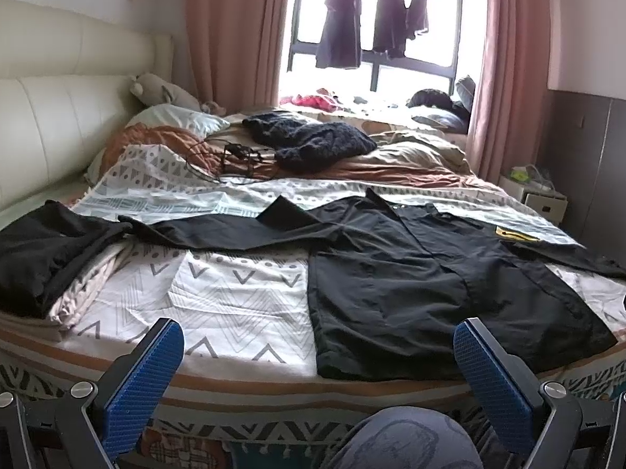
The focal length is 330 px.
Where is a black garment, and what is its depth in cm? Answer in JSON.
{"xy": [306, 147], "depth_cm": 119.4}
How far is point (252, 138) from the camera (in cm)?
144.3
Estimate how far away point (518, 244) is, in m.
0.742
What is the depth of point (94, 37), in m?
0.936
